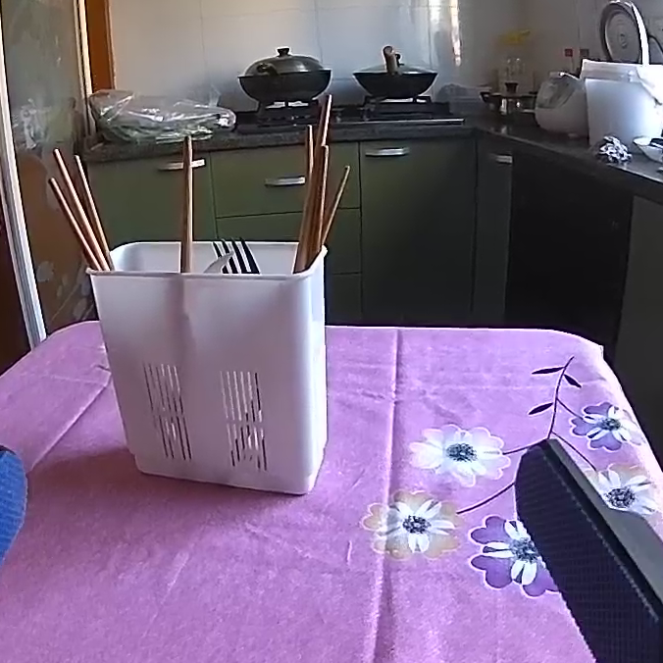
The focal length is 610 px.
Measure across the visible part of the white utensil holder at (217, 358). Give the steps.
True size ~ 16.2 cm
Edge pixels: (208, 244), (210, 481)
Size in the image = sqrt((210 - 208)**2 + (481 - 244)**2) = 237 px
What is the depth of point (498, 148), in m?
1.67
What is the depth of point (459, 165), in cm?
187.7
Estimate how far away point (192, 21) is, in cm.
220.5
